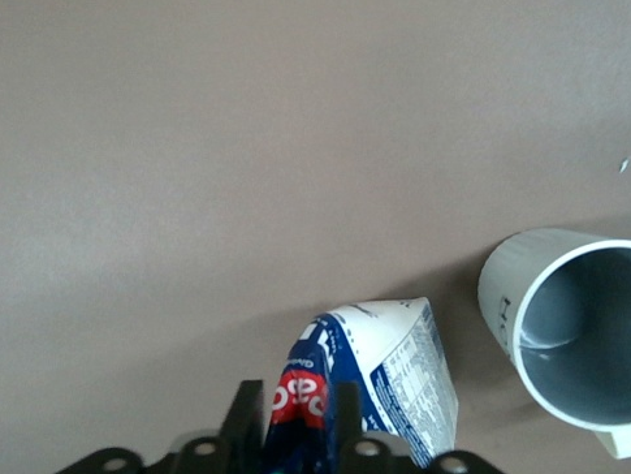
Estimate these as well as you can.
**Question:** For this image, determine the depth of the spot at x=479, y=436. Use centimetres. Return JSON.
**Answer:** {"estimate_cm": 31.3}

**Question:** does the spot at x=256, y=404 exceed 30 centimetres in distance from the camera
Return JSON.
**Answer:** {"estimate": false}

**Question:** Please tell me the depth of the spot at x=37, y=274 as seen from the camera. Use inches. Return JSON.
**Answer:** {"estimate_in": 13.5}

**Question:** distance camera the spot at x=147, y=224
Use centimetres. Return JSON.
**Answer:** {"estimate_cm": 32.9}

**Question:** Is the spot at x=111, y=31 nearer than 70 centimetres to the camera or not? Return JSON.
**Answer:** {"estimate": true}

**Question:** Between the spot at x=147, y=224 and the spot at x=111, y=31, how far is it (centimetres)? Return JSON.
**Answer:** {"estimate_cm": 12.3}

